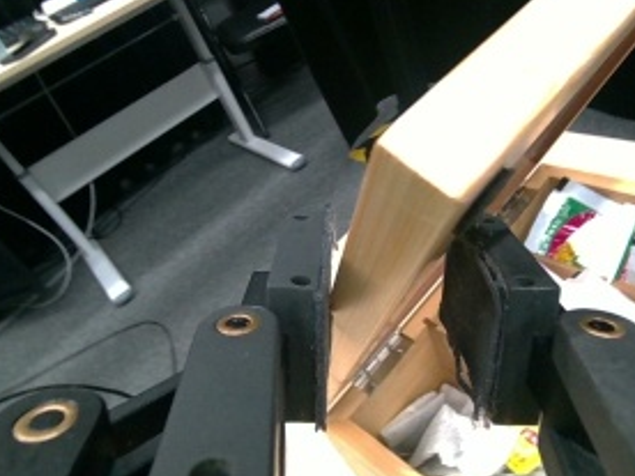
Q: Need the closer of the point at (123, 12) and the point at (155, 63) to the camera.
A: The point at (123, 12)
Q: Between the point at (357, 90) and the point at (238, 180), which is further from where the shot was taken?
A: The point at (238, 180)
Q: Point to the lid, then give the depth in m.
A: (482, 120), 0.07 m
